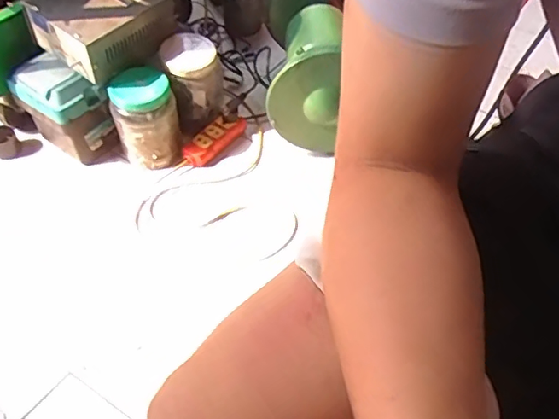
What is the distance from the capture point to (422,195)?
0.930ft

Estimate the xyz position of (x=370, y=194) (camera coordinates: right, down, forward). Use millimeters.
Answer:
(50, -8, 289)

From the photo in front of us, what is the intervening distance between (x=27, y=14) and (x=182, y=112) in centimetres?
30.9

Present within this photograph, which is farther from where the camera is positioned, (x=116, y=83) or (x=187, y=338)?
(x=116, y=83)

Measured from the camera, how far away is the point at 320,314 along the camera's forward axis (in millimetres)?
302

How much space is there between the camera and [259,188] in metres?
1.067

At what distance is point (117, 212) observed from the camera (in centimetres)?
102.4

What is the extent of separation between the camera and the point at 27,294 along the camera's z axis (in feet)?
2.977

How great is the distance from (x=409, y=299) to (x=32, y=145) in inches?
41.21

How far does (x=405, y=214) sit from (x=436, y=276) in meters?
0.038

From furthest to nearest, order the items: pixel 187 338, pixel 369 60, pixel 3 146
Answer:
1. pixel 3 146
2. pixel 187 338
3. pixel 369 60

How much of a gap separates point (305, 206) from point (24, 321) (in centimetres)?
53.3

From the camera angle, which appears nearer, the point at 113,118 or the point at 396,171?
the point at 396,171

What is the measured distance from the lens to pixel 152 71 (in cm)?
101.3

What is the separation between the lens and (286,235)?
976 mm

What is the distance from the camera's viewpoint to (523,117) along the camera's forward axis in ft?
1.386

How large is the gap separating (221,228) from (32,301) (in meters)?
0.347

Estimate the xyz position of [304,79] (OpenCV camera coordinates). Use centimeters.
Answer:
(4.4, -22.4, 94.2)

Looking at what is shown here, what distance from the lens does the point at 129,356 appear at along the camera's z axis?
83.9 centimetres

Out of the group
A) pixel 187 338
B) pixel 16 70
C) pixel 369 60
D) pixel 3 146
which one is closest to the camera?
pixel 369 60

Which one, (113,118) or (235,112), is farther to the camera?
(235,112)

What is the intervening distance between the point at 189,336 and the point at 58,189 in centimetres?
41.3

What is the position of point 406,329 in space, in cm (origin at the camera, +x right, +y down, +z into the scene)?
(5.9, 5.6, 24.1)
